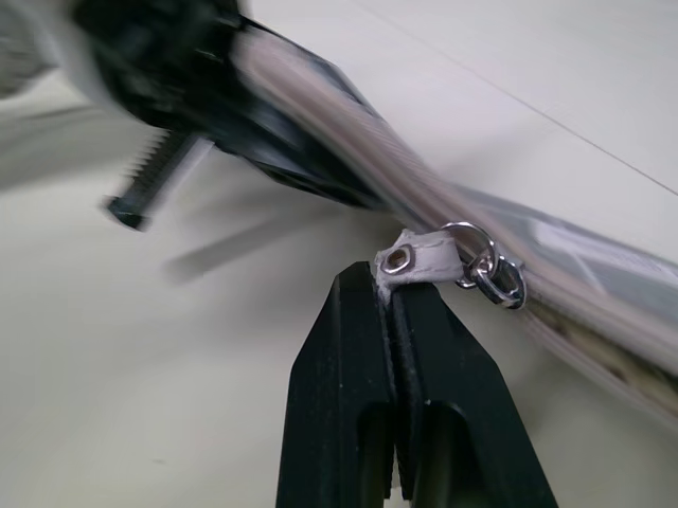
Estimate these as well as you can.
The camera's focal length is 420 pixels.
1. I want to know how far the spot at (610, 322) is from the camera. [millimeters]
Approx. 80 mm
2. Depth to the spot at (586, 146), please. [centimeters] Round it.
Approx. 27 cm
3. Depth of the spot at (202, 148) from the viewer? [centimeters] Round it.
Approx. 14 cm
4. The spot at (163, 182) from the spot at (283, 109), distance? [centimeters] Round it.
Approx. 6 cm
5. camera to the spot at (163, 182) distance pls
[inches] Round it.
Approx. 5 in
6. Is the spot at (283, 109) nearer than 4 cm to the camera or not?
No
